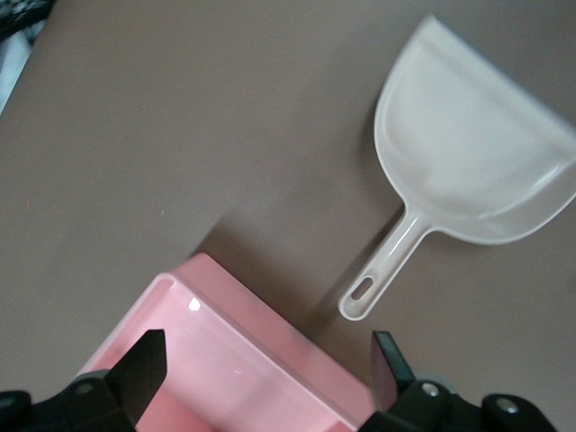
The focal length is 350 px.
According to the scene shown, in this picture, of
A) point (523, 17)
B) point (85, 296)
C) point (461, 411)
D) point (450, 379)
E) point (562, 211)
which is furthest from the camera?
point (85, 296)

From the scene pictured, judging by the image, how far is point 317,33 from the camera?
38.1 centimetres

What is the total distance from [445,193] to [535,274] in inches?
5.90

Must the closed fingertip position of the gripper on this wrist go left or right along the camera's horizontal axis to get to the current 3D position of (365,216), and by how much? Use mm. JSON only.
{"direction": "right", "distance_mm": 101}

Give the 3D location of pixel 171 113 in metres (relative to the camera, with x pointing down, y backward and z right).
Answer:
(-0.128, -0.421, -0.144)

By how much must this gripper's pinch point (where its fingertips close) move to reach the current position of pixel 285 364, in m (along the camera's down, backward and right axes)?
(0.094, -0.211, 0.005)

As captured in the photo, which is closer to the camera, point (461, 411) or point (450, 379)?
point (461, 411)

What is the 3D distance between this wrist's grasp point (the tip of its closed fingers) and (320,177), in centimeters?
28.0

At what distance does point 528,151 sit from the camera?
38.1 centimetres

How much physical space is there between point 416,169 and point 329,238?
0.130 meters

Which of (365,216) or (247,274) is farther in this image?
(247,274)

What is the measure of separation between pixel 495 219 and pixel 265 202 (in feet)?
0.883

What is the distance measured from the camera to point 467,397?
0.457 m

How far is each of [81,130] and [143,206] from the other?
12.3 cm

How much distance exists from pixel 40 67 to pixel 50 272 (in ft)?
0.896

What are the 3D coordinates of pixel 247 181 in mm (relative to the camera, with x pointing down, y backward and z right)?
(-47, -428, -53)

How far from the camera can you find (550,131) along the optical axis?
374mm

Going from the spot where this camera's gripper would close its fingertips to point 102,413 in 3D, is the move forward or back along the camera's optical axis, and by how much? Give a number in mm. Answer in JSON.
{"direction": "back", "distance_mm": 75}

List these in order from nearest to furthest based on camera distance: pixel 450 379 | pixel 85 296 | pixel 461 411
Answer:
pixel 461 411 < pixel 450 379 < pixel 85 296

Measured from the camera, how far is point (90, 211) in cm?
46.3

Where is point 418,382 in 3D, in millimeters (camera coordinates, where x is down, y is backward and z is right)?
(51, -110, 41)

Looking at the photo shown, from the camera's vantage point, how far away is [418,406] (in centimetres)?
9.7

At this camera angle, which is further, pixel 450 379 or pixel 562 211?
pixel 450 379

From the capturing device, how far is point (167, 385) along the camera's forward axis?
1.679 ft

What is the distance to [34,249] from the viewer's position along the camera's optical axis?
1.597 ft

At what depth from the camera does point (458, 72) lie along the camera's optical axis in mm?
371

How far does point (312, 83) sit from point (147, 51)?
199 millimetres
